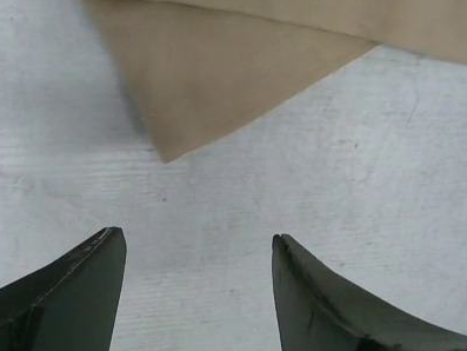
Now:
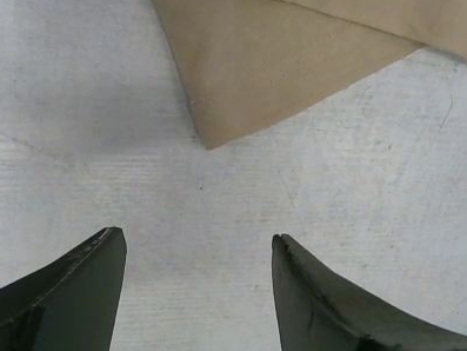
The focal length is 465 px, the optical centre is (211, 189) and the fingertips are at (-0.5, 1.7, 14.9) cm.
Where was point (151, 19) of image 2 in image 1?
[94, 40]
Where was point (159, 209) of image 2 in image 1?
[124, 222]
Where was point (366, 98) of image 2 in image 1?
[325, 99]
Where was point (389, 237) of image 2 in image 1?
[365, 234]
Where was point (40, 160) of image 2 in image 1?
[0, 184]
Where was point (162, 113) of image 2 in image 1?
[117, 130]
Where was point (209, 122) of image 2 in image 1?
[164, 135]
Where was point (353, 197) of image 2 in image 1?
[322, 197]
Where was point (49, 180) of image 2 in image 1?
[12, 202]
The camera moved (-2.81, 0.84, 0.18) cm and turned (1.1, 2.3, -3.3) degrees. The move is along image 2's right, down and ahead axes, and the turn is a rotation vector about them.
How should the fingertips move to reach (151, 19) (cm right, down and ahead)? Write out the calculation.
Same point in image 1: (94, 40)
Lens distortion: small
Without the rotation = (94, 40) rotated by (-1.1, -2.3, 3.3) degrees = (83, 41)
Shift in x = 83 - 151 = -68 px
Pixels from centre = 83 - 211 = -128 px
Depth = (focal length × move right - pixels from centre × move ahead) / shift = (465 × (-2.81) - (-128) × 0.18) / (-68) = (-1306.65 - (-23.04)) / (-68) = -1283.61 / (-68) = 18.9 cm
Right of the camera = (x - centre x) × depth / focal length = (151 - 211) × 18.9 / 465 = -2.4 cm
Down from the camera = (y - centre y) × depth / focal length = (19 - 189) × 18.9 / 465 = -6.9 cm
From the fingertips = (right, down, depth) - fingertips = (-2.4, -6.9, 18.9) - (-0.5, 1.7, 14.9) = (-1.9, -8.6, 4.0) cm
Between the fingers? no
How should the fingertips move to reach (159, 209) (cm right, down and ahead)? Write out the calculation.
Same point in image 1: (124, 222)
Lens distortion: small
Without the rotation = (124, 222) rotated by (-1.1, -2.3, 3.3) degrees = (102, 226)
Shift in x = 102 - 159 = -57 px
Pixels from centre = 102 - 211 = -109 px
Depth = (focal length × move right - pixels from centre × move ahead) / shift = (465 × (-2.81) - (-109) × 0.18) / (-57) = (-1306.65 - (-19.62)) / (-57) = -1287.03 / (-57) = 22.6 cm
Right of the camera = (x - centre x) × depth / focal length = (159 - 211) × 22.6 / 465 = -2.5 cm
Down from the camera = (y - centre y) × depth / focal length = (209 - 189) × 22.6 / 465 = 1.0 cm
From the fingertips = (right, down, depth) - fingertips = (-2.5, 1.0, 22.6) - (-0.5, 1.7, 14.9) = (-2.0, -0.7, 7.7) cm
Between the fingers? no
